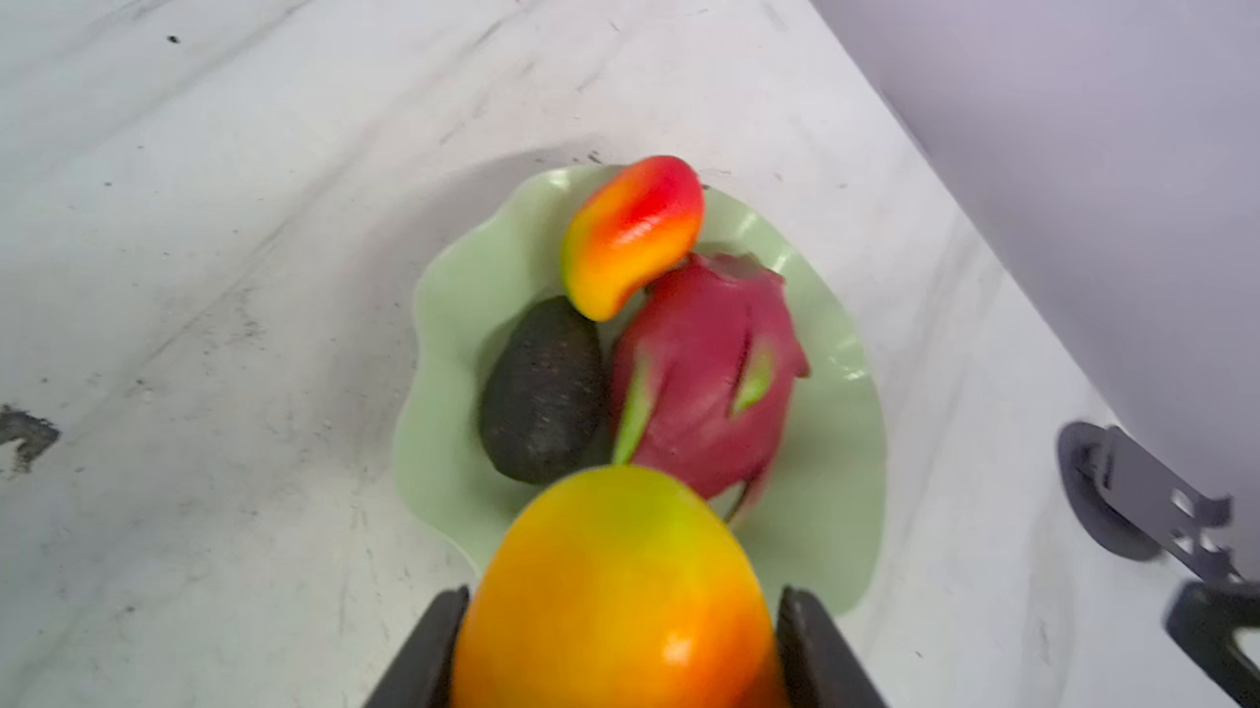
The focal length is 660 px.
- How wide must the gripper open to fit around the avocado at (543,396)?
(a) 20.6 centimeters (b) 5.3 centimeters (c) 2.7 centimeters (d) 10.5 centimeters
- (b) 5.3 centimeters
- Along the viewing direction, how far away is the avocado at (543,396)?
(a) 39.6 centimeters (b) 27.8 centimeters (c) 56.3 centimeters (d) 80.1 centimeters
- (b) 27.8 centimeters
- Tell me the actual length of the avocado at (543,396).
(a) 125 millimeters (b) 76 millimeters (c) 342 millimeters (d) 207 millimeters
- (b) 76 millimeters
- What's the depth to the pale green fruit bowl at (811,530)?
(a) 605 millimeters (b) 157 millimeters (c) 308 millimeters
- (c) 308 millimeters
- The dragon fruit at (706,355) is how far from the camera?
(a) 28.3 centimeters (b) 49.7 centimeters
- (a) 28.3 centimeters
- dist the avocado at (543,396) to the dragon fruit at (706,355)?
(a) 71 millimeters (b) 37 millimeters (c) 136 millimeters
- (a) 71 millimeters
